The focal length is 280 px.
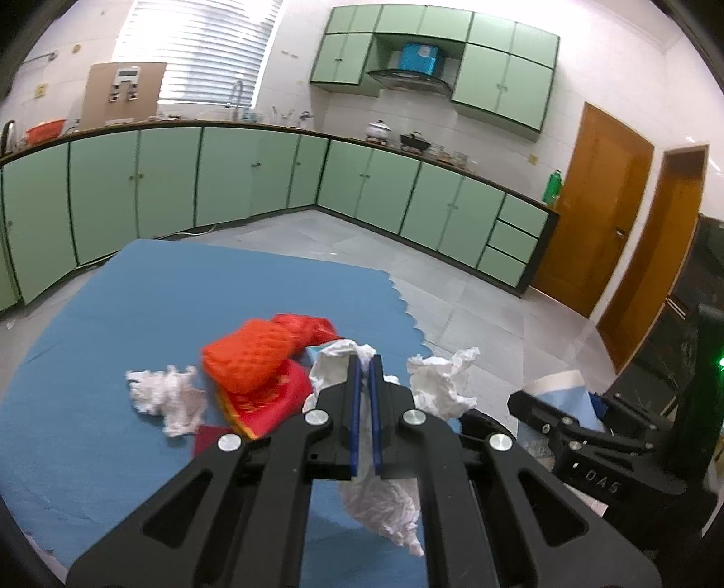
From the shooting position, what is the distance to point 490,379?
1.114 m

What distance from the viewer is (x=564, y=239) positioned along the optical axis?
2.072 meters

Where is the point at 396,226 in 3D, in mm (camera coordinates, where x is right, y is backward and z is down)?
(265, -2322, -603)

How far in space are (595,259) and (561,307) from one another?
614mm

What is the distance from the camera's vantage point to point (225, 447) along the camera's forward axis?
0.063 metres

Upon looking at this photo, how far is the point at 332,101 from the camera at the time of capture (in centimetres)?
264.7

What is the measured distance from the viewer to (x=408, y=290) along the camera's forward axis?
5.371 feet

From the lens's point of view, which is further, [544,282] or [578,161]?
[544,282]

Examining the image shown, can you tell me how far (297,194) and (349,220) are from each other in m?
0.540

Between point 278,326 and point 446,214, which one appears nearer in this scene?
point 278,326

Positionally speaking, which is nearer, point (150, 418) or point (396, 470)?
point (396, 470)

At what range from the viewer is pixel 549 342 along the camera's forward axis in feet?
4.985

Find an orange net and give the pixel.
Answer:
(249, 358)

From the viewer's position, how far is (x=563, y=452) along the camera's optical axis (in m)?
0.091

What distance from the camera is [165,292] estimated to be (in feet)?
1.077

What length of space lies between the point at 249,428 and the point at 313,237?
1930mm

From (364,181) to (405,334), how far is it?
2200 mm

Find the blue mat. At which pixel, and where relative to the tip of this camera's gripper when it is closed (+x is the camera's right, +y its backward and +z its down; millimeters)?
(159, 289), offset (-306, -200, -46)

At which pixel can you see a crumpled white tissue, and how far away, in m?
(384, 505), 0.103 m

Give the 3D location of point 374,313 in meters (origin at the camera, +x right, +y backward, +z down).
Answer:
(0.013, -0.412, 0.025)
